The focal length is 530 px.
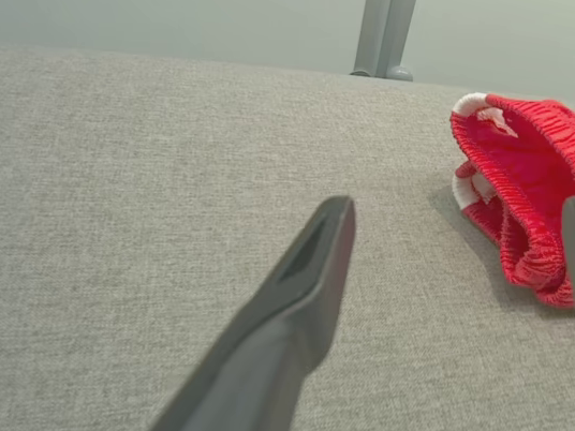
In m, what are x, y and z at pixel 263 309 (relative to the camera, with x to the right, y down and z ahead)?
(-0.003, 0.014, 0.081)

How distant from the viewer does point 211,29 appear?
0.67 metres

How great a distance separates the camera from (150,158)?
0.898 ft

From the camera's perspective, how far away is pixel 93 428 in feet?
0.57

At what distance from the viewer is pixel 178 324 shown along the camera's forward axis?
201mm

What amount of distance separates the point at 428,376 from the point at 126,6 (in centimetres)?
59.1

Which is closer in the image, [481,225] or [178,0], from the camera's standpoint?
[481,225]

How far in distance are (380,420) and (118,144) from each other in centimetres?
18.2

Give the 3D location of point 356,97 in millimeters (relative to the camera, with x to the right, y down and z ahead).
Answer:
(47, -83, 364)

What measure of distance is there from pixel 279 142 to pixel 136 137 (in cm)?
6.9

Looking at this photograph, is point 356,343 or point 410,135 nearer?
point 356,343

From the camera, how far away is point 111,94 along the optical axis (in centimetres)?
32.3

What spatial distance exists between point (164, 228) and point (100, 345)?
2.25 inches

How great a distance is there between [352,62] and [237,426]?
67.7 centimetres

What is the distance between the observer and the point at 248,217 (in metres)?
0.24

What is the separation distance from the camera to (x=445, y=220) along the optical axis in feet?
0.83

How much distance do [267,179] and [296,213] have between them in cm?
2.8

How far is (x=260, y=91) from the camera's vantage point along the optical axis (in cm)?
35.2

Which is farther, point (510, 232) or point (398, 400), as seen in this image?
point (510, 232)

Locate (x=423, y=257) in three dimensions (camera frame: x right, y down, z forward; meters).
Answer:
(0.060, 0.020, 0.233)

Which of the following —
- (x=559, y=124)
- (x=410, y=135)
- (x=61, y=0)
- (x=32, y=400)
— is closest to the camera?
(x=32, y=400)

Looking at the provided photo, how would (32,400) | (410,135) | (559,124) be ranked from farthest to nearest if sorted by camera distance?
(410,135), (559,124), (32,400)

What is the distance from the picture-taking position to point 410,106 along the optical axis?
36.1cm
